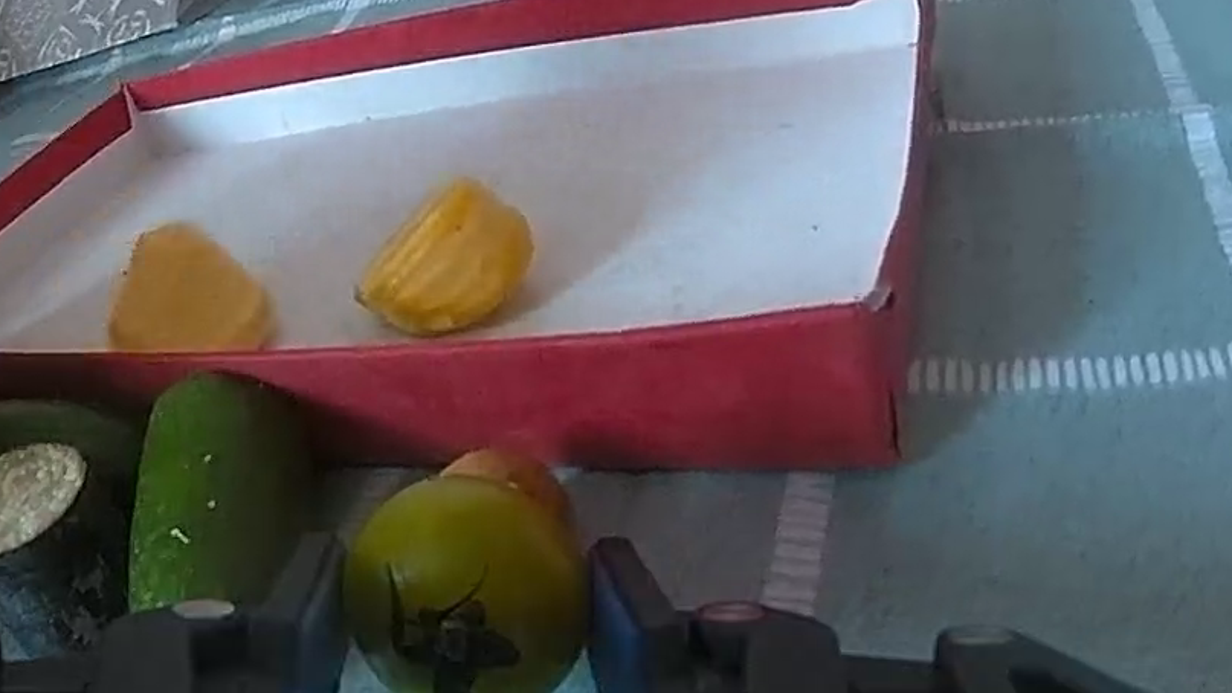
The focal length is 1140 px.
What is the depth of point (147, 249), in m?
0.296
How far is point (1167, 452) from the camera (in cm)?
16.7
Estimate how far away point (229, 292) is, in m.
0.291
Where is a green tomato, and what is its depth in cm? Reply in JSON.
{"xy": [461, 573], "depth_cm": 12.3}
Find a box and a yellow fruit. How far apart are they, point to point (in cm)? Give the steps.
Box: pixel (715, 139), depth ≈ 31.0 cm
Yellow fruit: pixel (461, 257), depth ≈ 26.0 cm
Offset in the image plane ≈ 7.8 cm
Depth offset = 31.0 - 26.0 = 5.0 cm
Straight-line distance = √(offset in the image plane² + depth offset²) = √(7.8² + 5.0²) = 9.3 cm
